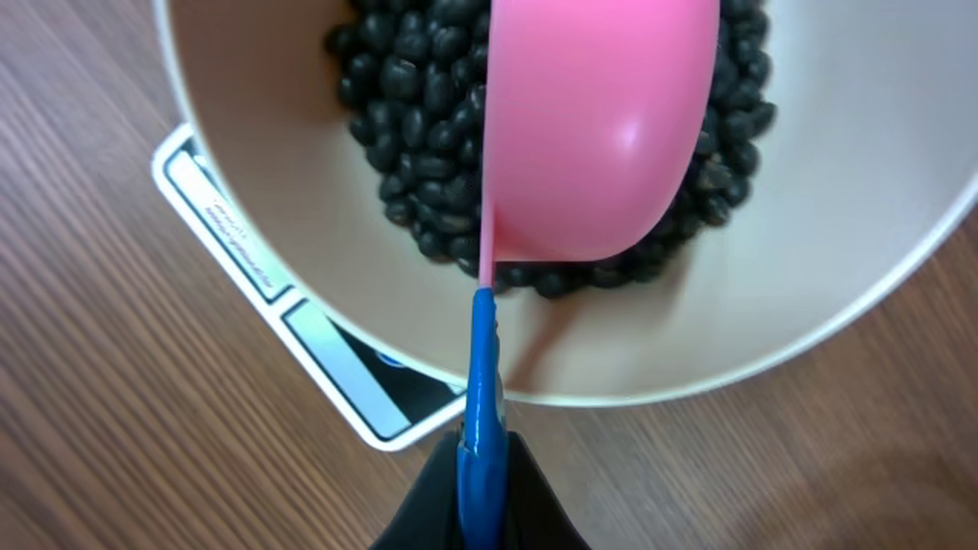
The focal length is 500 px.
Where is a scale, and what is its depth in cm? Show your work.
Position in the image: (395, 404)
Endpoints: (153, 165), (430, 431)
Apparent span = √((430 - 153)² + (431 - 165)²) = 384 px
True span ≈ 15.0 cm
Depth = focal length × true span / apparent span = 500 × 15.0 / 384 = 19.5 cm
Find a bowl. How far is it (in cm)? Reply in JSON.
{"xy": [864, 182], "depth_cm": 10.9}
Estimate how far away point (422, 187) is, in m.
0.139
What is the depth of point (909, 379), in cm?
20.3
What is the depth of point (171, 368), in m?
0.222
